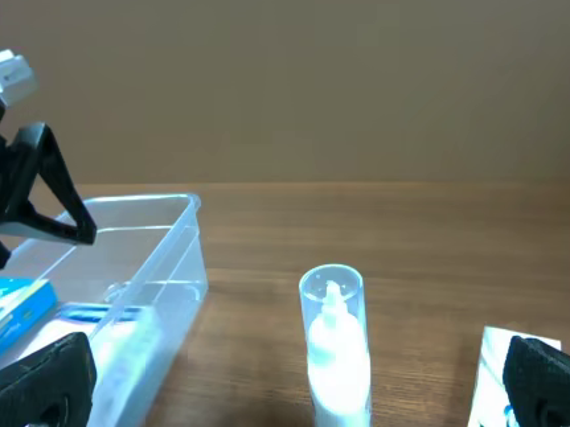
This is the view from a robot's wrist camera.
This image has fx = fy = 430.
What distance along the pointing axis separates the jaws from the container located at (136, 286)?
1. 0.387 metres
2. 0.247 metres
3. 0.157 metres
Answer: 3
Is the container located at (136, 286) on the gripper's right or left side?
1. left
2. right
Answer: 1
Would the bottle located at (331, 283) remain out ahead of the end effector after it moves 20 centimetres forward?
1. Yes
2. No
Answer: 2
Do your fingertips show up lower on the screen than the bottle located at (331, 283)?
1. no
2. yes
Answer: 2
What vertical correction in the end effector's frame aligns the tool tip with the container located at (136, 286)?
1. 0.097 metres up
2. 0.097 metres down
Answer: 2
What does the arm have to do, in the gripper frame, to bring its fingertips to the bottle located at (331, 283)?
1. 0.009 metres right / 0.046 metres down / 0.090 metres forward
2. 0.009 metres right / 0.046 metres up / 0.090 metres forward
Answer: 1
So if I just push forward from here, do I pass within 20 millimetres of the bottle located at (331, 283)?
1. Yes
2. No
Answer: 2
